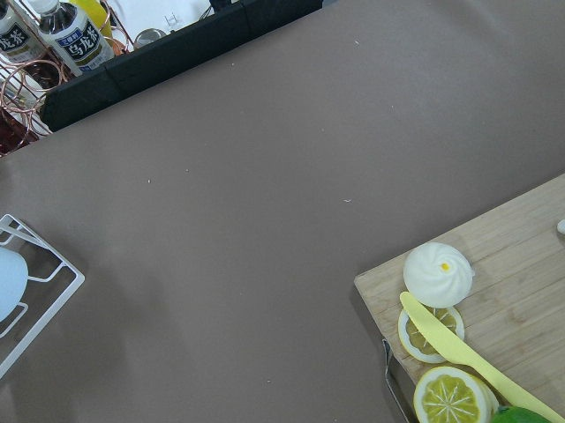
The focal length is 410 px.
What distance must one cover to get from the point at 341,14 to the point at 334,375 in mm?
448

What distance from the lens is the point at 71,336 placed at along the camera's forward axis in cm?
42.9

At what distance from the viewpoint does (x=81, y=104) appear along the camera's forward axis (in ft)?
1.708

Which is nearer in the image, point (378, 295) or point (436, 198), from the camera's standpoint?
point (378, 295)

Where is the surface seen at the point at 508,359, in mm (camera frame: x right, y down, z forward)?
(197, 127, 358)

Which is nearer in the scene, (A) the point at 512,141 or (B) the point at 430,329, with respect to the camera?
(B) the point at 430,329

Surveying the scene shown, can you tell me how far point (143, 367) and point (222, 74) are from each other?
0.361 metres

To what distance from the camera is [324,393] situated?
38.0 cm

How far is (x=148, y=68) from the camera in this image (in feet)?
1.700

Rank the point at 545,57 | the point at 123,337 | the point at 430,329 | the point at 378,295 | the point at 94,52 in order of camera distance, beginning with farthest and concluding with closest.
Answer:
1. the point at 94,52
2. the point at 545,57
3. the point at 123,337
4. the point at 378,295
5. the point at 430,329

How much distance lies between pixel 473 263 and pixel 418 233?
5.9 cm

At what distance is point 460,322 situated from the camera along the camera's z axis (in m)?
0.370

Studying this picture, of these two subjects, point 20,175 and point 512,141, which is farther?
point 20,175

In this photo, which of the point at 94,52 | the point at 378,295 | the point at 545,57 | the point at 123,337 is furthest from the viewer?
the point at 94,52

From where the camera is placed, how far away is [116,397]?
40.1 centimetres

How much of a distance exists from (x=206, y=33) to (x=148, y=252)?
0.922ft

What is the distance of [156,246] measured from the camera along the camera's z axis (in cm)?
45.5

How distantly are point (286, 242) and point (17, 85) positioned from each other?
0.491m

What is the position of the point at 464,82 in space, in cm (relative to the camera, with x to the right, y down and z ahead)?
(21.5, -15.6, 48.5)

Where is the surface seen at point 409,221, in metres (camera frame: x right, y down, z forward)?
(0.132, 0.008, 0.431)

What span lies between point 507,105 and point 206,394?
44.9cm

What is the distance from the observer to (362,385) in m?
0.379

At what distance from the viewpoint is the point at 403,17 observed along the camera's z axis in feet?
1.743
